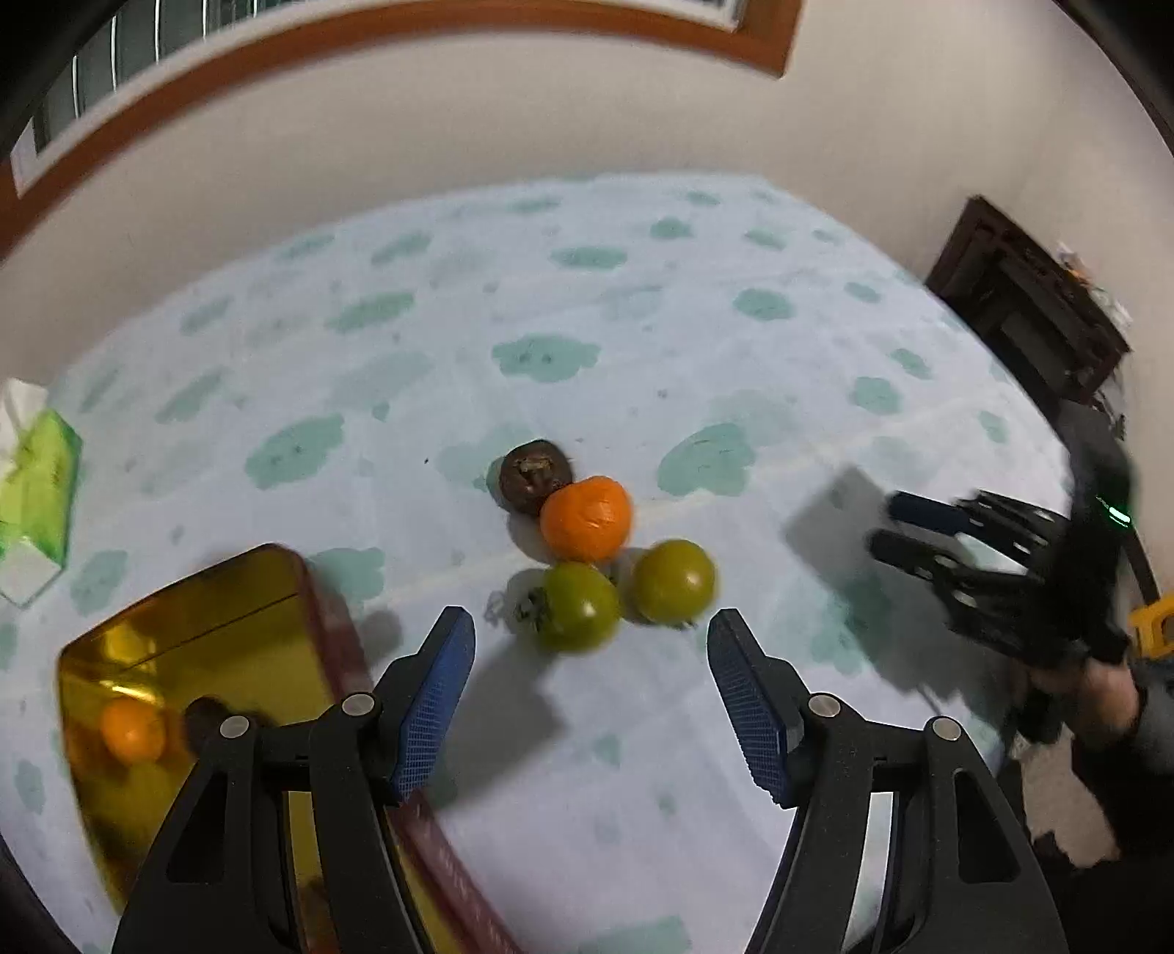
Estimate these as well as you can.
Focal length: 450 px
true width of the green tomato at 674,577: 1.4 in
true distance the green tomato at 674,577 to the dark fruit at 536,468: 3.1 in
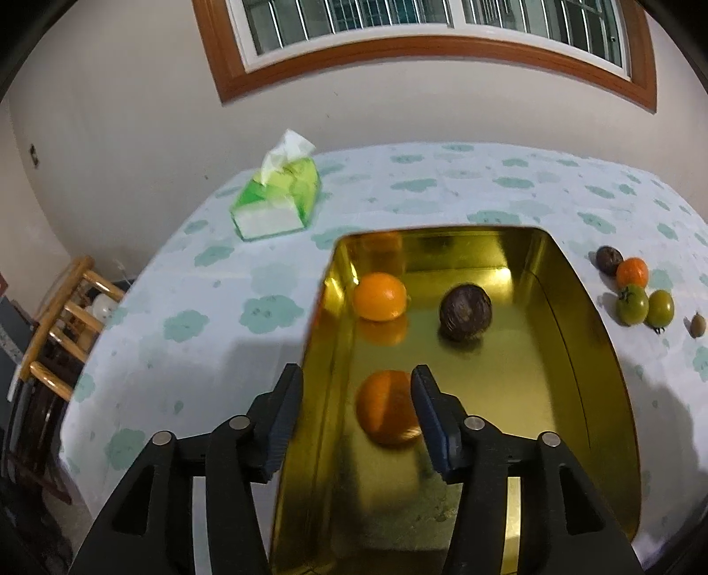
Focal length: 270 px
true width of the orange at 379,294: 1.5 in
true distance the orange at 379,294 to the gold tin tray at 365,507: 5.5 in
